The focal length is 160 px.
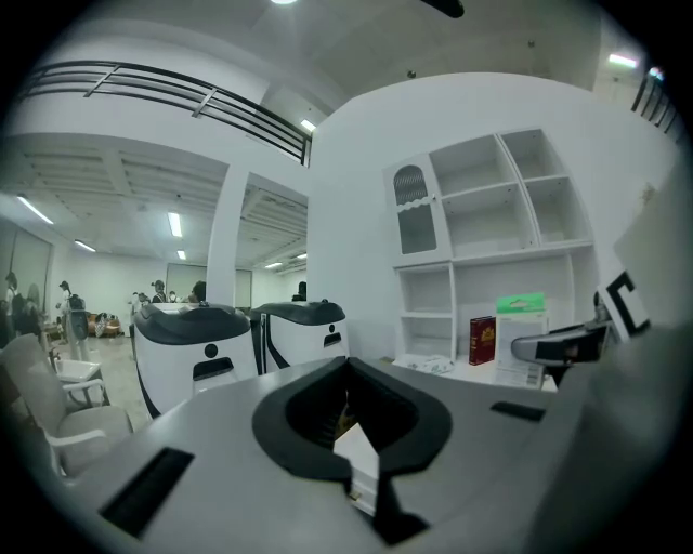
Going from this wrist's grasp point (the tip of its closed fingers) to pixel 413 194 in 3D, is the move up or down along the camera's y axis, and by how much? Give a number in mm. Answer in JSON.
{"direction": "up", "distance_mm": 515}

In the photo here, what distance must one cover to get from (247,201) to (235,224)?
116.7 centimetres

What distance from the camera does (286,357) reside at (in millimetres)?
865

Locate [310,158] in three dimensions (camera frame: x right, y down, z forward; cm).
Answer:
(-53.1, -179.0, 213.6)

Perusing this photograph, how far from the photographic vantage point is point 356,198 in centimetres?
143.7

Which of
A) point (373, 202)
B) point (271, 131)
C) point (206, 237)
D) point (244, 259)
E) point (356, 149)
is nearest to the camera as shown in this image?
point (373, 202)

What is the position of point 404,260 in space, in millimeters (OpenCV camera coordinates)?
(314, -86, 838)

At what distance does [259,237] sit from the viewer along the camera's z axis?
149.55 inches

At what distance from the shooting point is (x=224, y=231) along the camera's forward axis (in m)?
1.239

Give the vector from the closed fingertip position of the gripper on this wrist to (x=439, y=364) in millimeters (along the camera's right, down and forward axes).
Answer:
(406, 335, 504)

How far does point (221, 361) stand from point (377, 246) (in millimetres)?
1212

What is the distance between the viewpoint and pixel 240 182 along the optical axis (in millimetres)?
1340

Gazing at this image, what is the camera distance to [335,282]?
155.3 cm

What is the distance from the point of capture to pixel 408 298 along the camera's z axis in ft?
3.171

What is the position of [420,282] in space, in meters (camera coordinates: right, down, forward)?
(0.493, 0.043, 1.014)

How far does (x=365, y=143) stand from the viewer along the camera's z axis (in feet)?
4.614

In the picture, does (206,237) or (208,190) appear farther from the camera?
(206,237)

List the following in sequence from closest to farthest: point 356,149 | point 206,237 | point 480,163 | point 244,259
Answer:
point 480,163
point 356,149
point 206,237
point 244,259

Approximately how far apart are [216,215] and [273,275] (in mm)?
3889

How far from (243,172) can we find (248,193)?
938 millimetres

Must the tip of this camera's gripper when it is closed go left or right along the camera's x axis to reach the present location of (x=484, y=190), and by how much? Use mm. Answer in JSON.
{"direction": "right", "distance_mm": 670}

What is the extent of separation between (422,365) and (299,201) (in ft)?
7.385

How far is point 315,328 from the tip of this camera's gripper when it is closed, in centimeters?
87.1

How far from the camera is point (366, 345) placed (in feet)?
4.166

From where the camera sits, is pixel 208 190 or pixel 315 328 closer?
pixel 315 328

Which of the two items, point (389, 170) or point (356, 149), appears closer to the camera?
point (389, 170)

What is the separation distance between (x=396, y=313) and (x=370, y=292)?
436mm
